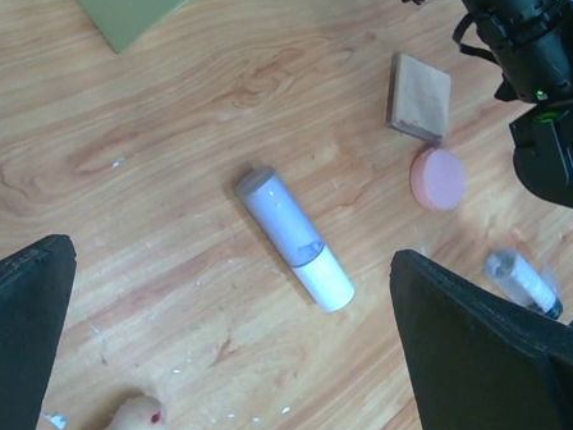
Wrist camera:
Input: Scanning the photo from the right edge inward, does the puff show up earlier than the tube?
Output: yes
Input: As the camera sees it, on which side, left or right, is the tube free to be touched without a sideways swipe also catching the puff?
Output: left
